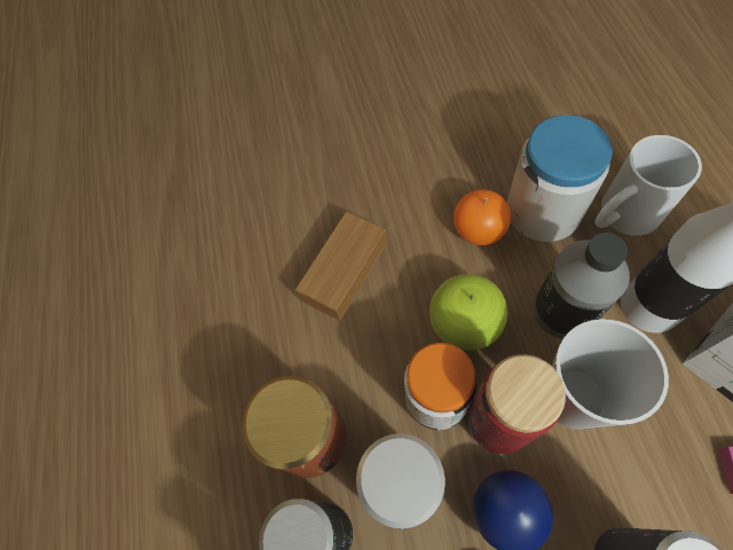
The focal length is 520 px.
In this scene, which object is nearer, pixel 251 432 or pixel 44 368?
pixel 251 432

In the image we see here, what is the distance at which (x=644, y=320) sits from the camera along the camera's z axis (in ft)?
1.716

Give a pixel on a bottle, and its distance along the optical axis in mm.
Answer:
(582, 284), 448 mm

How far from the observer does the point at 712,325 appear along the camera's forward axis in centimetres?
53.5

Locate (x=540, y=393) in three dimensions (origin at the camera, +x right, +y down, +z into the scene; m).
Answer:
(0.128, 0.087, 0.385)

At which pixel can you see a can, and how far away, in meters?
(400, 480), 0.386 meters

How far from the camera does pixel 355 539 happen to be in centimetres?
48.2

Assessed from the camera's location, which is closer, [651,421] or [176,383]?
[651,421]

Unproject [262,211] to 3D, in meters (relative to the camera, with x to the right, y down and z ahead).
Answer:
(-0.127, -0.078, 0.641)

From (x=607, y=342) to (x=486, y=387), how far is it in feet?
0.434

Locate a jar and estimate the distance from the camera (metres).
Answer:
(439, 385), 0.437 metres

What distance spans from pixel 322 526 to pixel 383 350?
0.712 ft

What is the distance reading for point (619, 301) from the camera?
554 millimetres

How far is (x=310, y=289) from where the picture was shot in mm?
554

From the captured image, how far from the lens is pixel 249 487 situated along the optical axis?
0.508 meters

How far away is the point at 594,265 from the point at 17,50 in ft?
2.883

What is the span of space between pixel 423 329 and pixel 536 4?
517 millimetres

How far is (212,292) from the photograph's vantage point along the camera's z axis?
0.600 m

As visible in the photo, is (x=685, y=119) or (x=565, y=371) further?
(x=685, y=119)

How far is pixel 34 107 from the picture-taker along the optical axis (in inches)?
29.47
